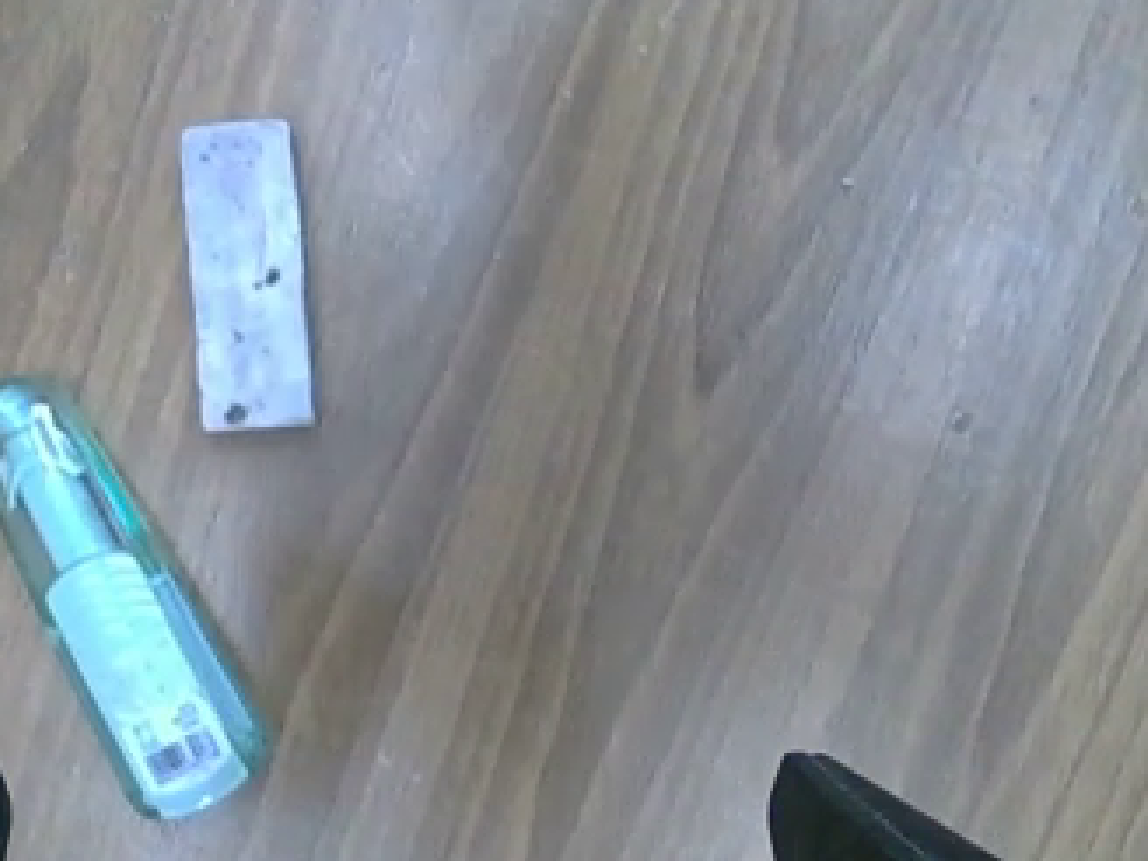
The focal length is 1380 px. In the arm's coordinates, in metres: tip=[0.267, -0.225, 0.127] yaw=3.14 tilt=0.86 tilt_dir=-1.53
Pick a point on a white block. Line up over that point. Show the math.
White block: pixel (243, 208)
Where the gripper would land: (438, 700)
Error right in the image ~ -0.033 m
Error up in the image ~ 0.089 m
Image right, in the arm's axes = (cos(yaw), sin(yaw)) = (cos(3.14), sin(3.14)) = (-1.000, 0.002)
Image up, in the arm's axes = (-sin(yaw), cos(yaw)) = (-0.002, -1.000)
Move = error right * image right + error up * image up = -0.033 * (-1.000, 0.002) + 0.089 * (-0.002, -1.000) = (0.033, -0.089) m
Goal = tip + move = (0.267, -0.225) + (0.033, -0.089) = (0.300, -0.314) m
Distance to move = sqrt(0.033**2 + (-0.089)**2) = 0.095 m
Lined up before moving (within 0.02 m)? 0.095 >= 0.02, so no
